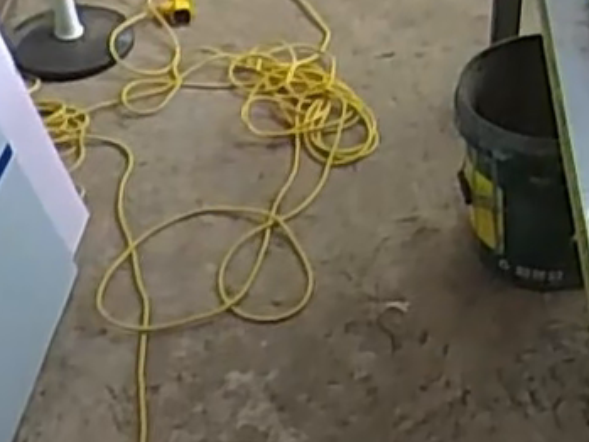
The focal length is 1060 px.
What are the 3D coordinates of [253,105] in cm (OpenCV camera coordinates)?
(-8.2, -23.6, 216.9)

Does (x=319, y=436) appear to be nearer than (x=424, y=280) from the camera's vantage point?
Yes

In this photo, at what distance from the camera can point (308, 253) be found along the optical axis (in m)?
1.92

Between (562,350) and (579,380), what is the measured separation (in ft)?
0.21

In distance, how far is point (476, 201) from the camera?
1714mm

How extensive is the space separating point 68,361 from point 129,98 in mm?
736

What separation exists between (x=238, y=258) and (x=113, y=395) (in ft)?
1.14

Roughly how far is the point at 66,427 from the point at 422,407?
21.04 inches

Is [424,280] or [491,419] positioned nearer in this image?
[491,419]

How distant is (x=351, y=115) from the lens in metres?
2.15

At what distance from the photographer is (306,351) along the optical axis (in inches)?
67.20

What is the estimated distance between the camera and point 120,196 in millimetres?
2047

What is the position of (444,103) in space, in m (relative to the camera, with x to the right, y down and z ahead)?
(0.307, -0.240, 2.159)

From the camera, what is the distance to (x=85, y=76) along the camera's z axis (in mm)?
2293

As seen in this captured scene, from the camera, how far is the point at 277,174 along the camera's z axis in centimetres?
207.4

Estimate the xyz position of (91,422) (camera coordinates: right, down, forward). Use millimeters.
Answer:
(-305, 304, 1622)

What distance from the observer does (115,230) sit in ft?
6.61

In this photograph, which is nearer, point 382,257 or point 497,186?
point 497,186

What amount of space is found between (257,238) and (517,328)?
0.49m

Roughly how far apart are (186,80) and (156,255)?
55.3cm

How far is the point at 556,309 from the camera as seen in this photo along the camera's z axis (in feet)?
5.66
